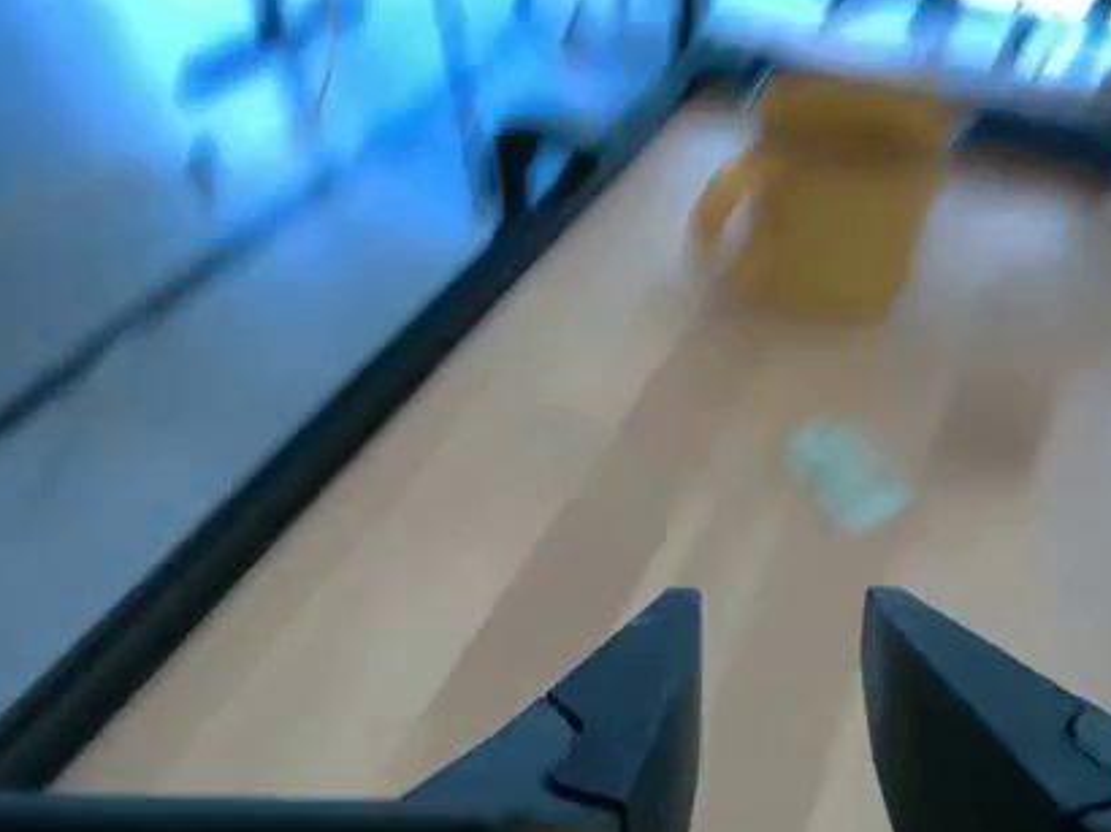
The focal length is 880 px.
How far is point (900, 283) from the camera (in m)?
0.483
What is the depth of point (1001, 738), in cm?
6.7
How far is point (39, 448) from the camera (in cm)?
153.2
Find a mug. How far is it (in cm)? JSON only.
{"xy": [833, 180], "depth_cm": 42.0}
